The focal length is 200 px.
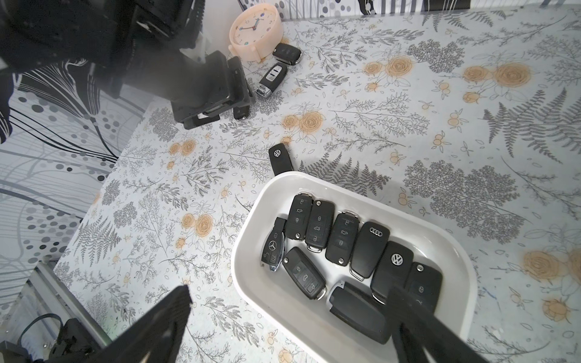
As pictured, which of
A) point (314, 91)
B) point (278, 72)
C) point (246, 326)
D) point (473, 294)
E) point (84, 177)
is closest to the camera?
point (473, 294)

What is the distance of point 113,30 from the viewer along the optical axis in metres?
0.171

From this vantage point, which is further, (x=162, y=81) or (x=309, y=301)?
(x=309, y=301)

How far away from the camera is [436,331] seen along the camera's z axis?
0.220 feet

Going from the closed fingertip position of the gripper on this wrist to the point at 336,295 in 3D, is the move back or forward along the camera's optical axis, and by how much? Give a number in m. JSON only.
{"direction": "forward", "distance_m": 0.163}

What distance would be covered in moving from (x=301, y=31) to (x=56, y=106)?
1.905 feet

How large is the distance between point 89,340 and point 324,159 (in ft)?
1.703

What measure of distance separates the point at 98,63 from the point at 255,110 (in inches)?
10.85

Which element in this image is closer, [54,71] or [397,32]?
[397,32]

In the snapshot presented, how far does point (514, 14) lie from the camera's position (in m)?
0.315

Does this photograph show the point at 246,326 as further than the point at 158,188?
No

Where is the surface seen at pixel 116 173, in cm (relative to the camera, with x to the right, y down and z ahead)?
(-43.7, -2.0, 51.9)

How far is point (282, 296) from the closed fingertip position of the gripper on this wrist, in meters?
0.217

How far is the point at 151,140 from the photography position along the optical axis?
51.3 centimetres

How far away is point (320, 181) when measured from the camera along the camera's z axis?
0.262 meters

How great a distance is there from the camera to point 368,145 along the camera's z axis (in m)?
0.324

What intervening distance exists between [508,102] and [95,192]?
89.7 cm

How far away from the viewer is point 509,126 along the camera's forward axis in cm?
26.9

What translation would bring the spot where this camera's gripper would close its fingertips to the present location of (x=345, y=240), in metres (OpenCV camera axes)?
(0.077, 0.022, 0.178)

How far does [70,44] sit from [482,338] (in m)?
0.457

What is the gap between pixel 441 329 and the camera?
2.65 inches

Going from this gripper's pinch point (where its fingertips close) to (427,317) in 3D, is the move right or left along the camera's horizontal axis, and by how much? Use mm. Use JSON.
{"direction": "right", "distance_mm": 50}

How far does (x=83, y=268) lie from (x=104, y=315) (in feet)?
0.427

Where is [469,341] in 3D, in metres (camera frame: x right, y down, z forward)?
(0.196, 0.160, 0.218)

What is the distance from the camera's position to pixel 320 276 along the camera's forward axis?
0.273 m

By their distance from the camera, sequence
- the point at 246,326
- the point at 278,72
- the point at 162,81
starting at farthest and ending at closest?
the point at 278,72 > the point at 246,326 > the point at 162,81

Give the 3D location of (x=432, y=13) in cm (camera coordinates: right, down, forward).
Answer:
(26.2, -28.3, 36.6)
